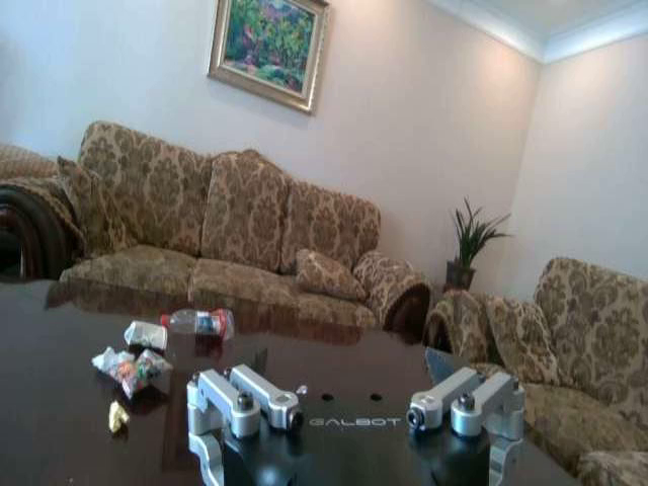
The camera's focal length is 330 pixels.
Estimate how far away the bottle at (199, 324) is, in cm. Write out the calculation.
True size: about 21.9 cm
Endpoints: (161, 324), (233, 324)
Apparent size = 233 - 161 = 72 px
Distance = focal length * true size / apparent size = 330 * 21.9 / 72 = 100.4 cm
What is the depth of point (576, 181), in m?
2.92
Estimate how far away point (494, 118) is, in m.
3.30
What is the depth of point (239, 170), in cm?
237.5
